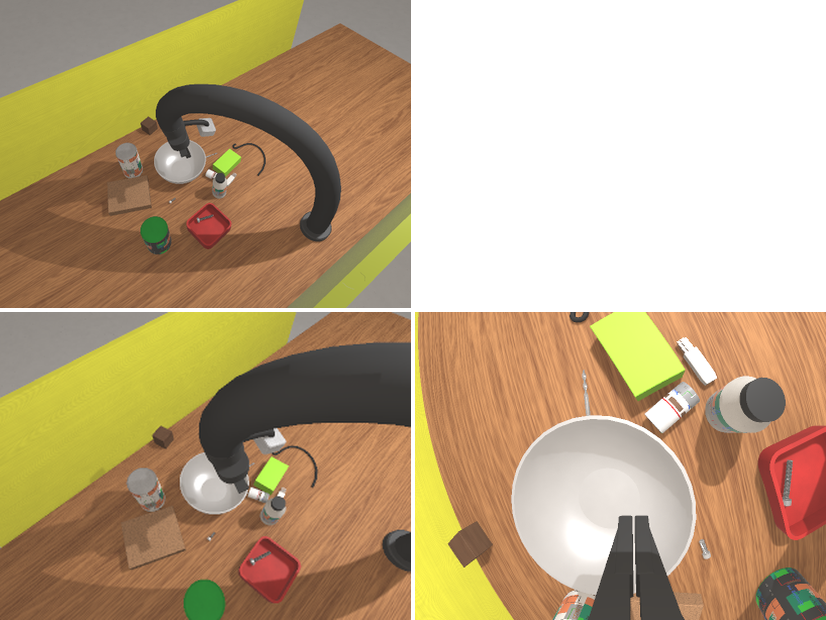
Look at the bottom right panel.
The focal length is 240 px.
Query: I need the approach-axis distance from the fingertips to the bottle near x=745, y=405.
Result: Still 4.0 centimetres.
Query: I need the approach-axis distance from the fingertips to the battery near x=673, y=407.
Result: Still 11.3 centimetres.
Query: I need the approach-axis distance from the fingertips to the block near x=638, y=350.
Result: Still 12.2 centimetres.
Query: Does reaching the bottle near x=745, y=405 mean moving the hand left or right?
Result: Easy: right.
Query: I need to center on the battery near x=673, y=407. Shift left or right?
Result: The battery near x=673, y=407? right.
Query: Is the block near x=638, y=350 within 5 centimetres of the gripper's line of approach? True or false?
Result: false
